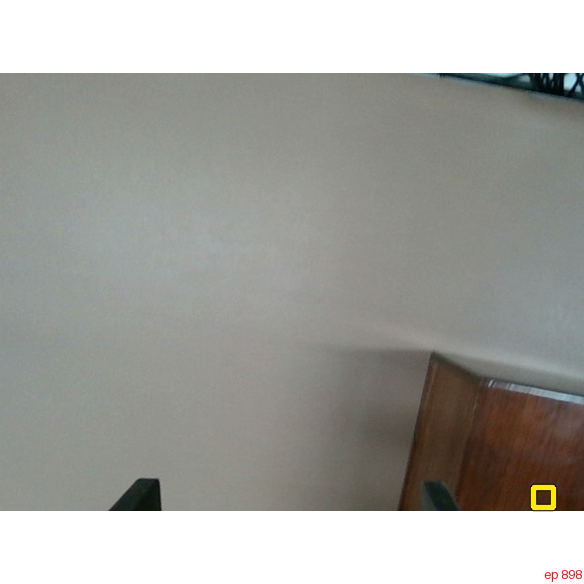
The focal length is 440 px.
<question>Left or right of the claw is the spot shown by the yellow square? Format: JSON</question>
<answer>{"result": "right"}</answer>
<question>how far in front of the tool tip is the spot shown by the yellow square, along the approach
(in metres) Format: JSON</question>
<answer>{"result_m": 0.217}</answer>
